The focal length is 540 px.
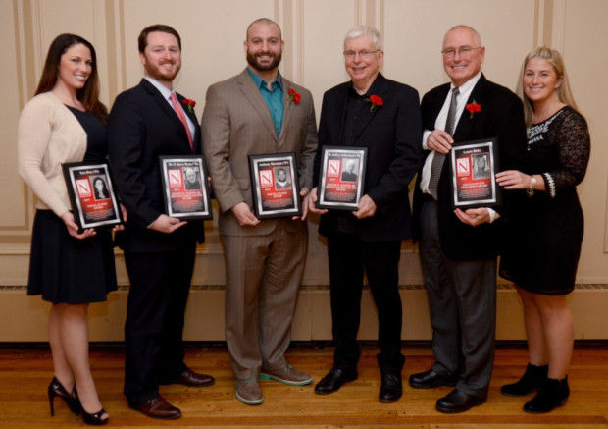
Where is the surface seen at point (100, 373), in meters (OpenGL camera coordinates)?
(-1.19, -0.93, -3.18)

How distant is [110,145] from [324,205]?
1.03 metres

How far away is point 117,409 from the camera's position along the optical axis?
108 inches

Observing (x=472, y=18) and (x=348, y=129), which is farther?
(x=472, y=18)

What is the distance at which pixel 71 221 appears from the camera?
7.67ft

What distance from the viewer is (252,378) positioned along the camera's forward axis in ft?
9.30

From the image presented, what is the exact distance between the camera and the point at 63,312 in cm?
251

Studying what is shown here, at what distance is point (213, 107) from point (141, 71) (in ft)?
3.44

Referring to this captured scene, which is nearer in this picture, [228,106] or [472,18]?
[228,106]

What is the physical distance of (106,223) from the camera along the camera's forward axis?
2424mm

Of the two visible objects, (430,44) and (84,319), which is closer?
(84,319)

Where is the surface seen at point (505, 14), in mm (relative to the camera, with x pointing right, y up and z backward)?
(1256, 1246, -3393)

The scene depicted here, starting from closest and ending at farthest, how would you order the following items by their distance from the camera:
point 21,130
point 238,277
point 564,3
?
point 21,130
point 238,277
point 564,3

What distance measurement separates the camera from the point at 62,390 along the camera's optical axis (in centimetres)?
263

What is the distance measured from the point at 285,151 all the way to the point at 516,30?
1770mm

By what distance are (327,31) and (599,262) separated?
2.31 metres

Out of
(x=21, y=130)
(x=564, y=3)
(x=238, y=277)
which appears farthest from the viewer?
(x=564, y=3)

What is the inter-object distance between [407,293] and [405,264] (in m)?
0.19

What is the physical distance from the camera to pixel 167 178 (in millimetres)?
2500

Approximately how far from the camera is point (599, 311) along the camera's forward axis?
3492 millimetres

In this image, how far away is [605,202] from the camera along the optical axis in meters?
3.52

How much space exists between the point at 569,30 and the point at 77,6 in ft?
10.0

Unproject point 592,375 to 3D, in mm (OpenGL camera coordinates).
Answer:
(1651, -920, -3113)
